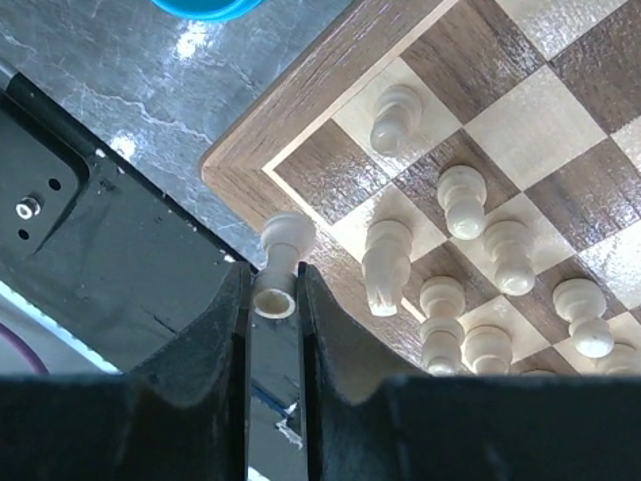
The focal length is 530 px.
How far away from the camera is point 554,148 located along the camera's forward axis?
0.554ft

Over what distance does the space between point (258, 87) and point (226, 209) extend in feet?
0.193

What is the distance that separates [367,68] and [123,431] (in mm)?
150

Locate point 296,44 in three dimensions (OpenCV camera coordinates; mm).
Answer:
(-9, -72, 190)

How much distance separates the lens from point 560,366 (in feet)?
0.707

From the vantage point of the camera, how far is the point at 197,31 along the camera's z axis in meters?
0.194

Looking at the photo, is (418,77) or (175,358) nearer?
(175,358)

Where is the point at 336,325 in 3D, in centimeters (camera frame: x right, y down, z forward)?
(0.3, 1.6, 10.0)

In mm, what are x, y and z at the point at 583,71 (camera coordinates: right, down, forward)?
(76, -49, 155)

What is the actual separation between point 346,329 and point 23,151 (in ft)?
0.642

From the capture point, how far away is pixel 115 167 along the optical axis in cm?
23.2

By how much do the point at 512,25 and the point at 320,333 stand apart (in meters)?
0.111

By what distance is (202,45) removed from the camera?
196 mm

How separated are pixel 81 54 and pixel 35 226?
0.301 feet

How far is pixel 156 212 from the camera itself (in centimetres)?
24.1

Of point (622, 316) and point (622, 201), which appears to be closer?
point (622, 201)

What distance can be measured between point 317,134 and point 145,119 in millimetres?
83

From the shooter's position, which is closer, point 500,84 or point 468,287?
point 500,84

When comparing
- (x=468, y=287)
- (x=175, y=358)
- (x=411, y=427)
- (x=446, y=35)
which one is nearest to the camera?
(x=411, y=427)

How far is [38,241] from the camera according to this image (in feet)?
0.835

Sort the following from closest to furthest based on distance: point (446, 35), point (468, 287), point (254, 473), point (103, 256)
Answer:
point (446, 35) < point (468, 287) < point (103, 256) < point (254, 473)

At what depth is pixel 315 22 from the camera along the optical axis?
0.605ft

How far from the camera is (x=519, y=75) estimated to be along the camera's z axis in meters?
0.159
